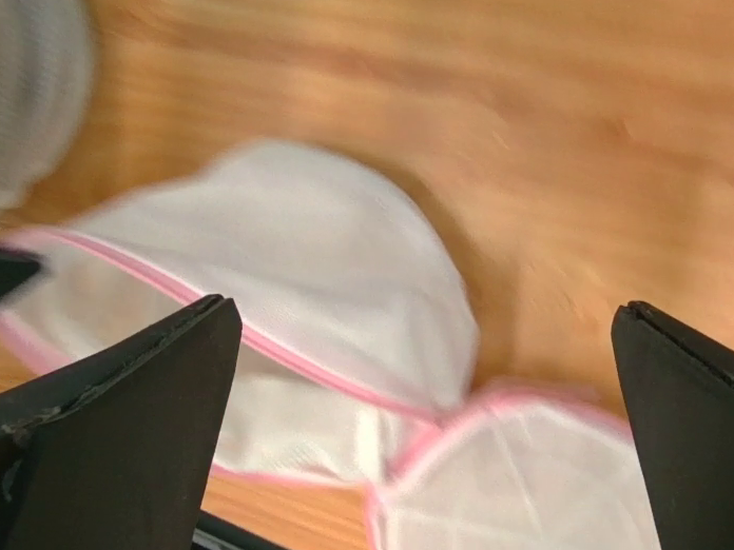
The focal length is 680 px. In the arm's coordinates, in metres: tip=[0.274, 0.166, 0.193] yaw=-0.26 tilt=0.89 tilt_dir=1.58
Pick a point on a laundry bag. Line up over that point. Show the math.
Laundry bag: at (510, 522)
Where the gripper would land: (549, 252)
Offset right in the image ≈ -0.017 m
Offset up in the image ≈ -0.124 m
Image right, in the arm's axes = (cos(yaw), sin(yaw)) = (cos(-0.26), sin(-0.26)) = (0.966, -0.257)
Image up, in the arm's axes = (-sin(yaw), cos(yaw)) = (0.257, 0.966)
Move = offset right × image right + offset up × image up = -0.017 × (0.966, -0.257) + (-0.124) × (0.257, 0.966) = (-0.048, -0.115) m
Target = tip + move = (0.274, 0.166) + (-0.048, -0.115) = (0.226, 0.051) m
Distance to move = √((-0.048)² + (-0.115)²) = 0.125 m
Lined up before moving (within 0.02 m)? 0.125 ≥ 0.02, so no
